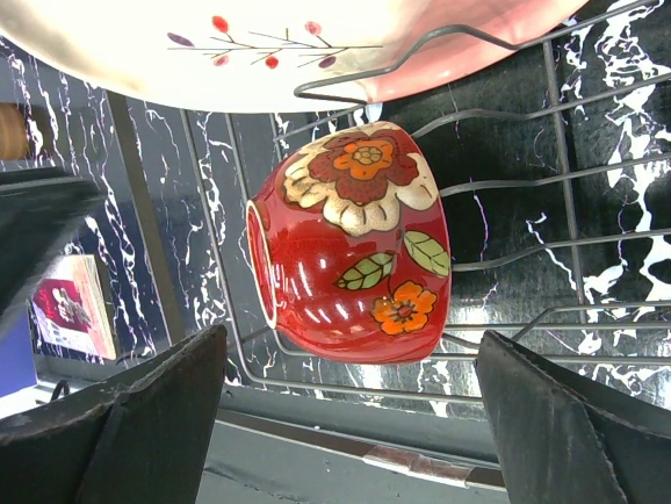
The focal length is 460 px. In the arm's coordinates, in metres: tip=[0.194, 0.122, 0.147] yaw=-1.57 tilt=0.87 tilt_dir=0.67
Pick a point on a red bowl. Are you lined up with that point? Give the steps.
Red bowl: pixel (350, 239)
Where the gripper would land if lowered vertically: (403, 311)
Gap right in the picture ~ -0.014 m
Gap up in the picture ~ 0.028 m
Picture right, in the arm's axes = (cos(yaw), sin(yaw)) = (cos(-1.57), sin(-1.57)) = (0.001, -1.000)
Picture up, in the arm's axes = (-sin(yaw), cos(yaw)) = (1.000, 0.001)
Move = gap right * picture right + gap up * picture up = -0.014 * (0.001, -1.000) + 0.028 * (1.000, 0.001) = (0.028, 0.014) m
Goal = tip + move = (0.194, 0.122) + (0.028, 0.014) = (0.222, 0.136) m
Distance to move = sqrt(0.028**2 + 0.014**2) = 0.031 m
Lined up (within 0.02 m)? 0.031 >= 0.02, so no
